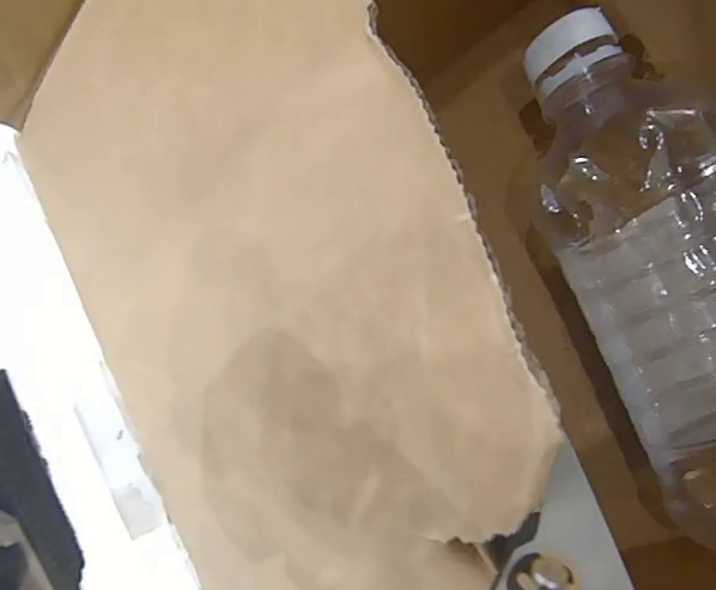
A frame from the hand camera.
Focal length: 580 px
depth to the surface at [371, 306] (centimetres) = 10.9
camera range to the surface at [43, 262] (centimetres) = 44.6
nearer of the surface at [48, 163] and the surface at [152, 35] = surface at [152, 35]
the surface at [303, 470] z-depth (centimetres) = 12.2
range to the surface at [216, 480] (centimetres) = 14.0
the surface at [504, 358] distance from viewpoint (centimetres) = 9.8
